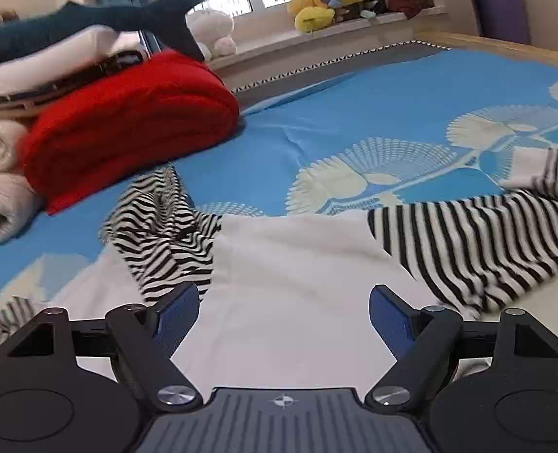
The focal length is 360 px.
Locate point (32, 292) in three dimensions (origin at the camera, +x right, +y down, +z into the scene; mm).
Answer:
(-437, 124, 542)

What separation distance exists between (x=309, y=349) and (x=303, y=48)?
1.22 metres

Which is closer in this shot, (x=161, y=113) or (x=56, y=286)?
(x=56, y=286)

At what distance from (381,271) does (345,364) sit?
4.18 inches

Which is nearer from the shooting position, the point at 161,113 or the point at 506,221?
the point at 506,221

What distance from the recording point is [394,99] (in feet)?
2.59

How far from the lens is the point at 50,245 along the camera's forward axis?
688 millimetres

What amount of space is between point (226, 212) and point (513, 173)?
1.410 ft

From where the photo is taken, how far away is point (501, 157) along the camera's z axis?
1.530 ft

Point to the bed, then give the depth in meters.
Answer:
(385, 111), 0.741 meters

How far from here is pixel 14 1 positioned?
970 mm

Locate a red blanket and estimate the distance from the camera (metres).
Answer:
(126, 126), 0.781 metres

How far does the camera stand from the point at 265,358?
315 millimetres

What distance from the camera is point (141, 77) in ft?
2.57

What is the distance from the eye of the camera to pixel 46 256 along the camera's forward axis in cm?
64.7

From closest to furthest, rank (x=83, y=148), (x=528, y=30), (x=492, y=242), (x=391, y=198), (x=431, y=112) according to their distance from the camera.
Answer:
(x=492, y=242)
(x=391, y=198)
(x=431, y=112)
(x=83, y=148)
(x=528, y=30)

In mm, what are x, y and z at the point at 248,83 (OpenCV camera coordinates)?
(-114, -526, 1280)

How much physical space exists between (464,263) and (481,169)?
207 millimetres

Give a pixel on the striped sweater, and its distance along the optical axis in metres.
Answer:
(288, 292), 0.376 metres

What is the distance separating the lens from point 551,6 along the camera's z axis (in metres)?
0.86
